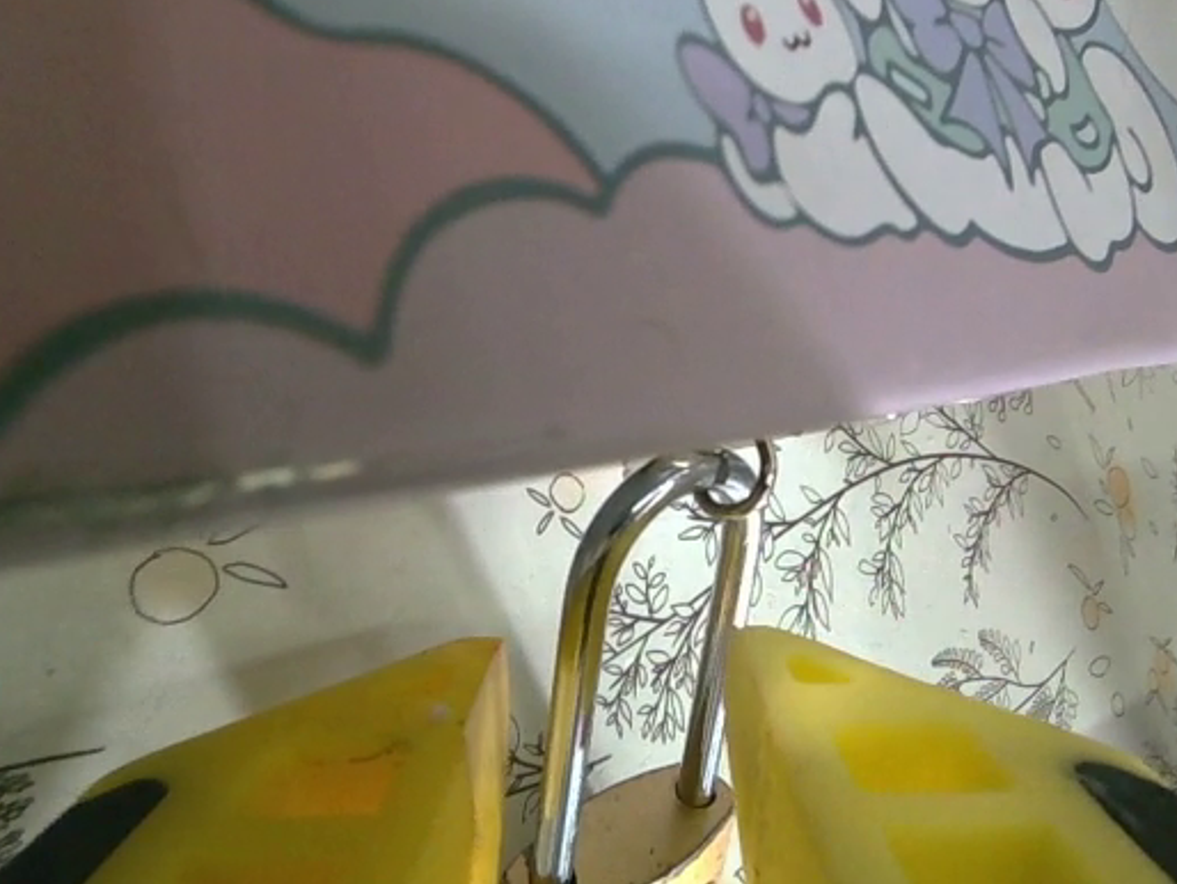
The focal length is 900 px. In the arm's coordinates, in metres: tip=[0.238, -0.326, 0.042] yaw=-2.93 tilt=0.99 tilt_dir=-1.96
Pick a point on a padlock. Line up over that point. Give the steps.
Padlock: at (651, 839)
Where the gripper would land: (485, 671)
Offset right in the image ≈ 0.015 m
Offset up in the image ≈ -0.020 m
Image right, in the arm's axes = (cos(yaw), sin(yaw)) = (cos(-2.93), sin(-2.93)) = (-0.978, -0.210)
Image up, in the arm's axes = (-sin(yaw), cos(yaw)) = (0.210, -0.978)
Move = offset right × image right + offset up × image up = 0.015 × (-0.978, -0.210) + (-0.020) × (0.210, -0.978) = (-0.019, 0.016) m
New position = tip + move = (0.238, -0.326) + (-0.019, 0.016) = (0.219, -0.310) m
Length of the move = √((-0.019)² + 0.016²) = 0.025 m
Lined up before the move (within 0.02 m)? 0.025 ≥ 0.02, so no
